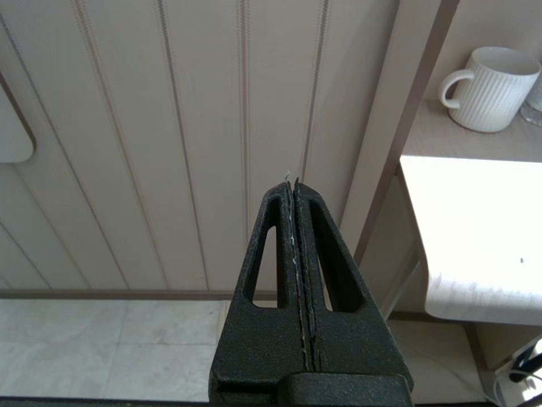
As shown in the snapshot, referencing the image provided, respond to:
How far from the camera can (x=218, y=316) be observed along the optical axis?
1149 mm

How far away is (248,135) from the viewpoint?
0.738 m

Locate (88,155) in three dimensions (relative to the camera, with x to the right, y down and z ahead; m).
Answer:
(-0.383, -0.101, 0.761)

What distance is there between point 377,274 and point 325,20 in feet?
2.244

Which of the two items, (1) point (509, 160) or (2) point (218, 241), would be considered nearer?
(1) point (509, 160)

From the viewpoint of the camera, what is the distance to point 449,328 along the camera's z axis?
3.791 feet

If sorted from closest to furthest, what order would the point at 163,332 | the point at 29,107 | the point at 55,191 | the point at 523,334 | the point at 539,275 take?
the point at 539,275
the point at 29,107
the point at 55,191
the point at 523,334
the point at 163,332

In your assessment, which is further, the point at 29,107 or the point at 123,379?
the point at 123,379

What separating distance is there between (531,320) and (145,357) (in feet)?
3.161

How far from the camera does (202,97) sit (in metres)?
0.674

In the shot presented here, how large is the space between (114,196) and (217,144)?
0.294 m

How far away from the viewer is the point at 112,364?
1.035 metres

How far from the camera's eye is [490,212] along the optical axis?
0.469 metres

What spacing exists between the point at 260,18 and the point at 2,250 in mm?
937

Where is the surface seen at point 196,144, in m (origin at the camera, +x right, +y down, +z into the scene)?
(-0.153, -0.120, 0.751)

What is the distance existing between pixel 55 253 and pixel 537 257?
1077 mm

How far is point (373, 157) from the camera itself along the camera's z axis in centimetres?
61.0

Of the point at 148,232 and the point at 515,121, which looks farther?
the point at 148,232

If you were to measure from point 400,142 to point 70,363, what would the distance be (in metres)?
1.069

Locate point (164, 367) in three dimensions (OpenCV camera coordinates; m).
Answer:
(-0.306, 0.469, 1.035)

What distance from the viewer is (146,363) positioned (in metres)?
1.041

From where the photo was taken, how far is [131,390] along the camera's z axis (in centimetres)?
99.2

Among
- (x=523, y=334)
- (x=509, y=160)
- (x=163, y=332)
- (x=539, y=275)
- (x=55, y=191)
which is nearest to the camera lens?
(x=539, y=275)
